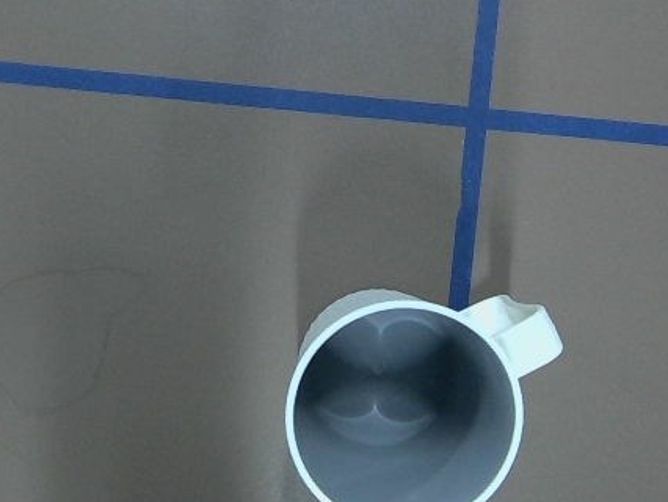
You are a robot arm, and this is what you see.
[request] quick check: pixel (x=479, y=113) or pixel (x=502, y=342) closer to cam?
[reply] Pixel (x=502, y=342).
[request] Is pixel (x=505, y=349) further away from the camera than pixel (x=22, y=74)?
[reply] No.
[request] Less than 60 cm from the camera: is that where the cup at pixel (x=402, y=429) is?
[reply] Yes.
[request] Pixel (x=555, y=338) and pixel (x=502, y=342): distance?
[reply] 2.1 cm.
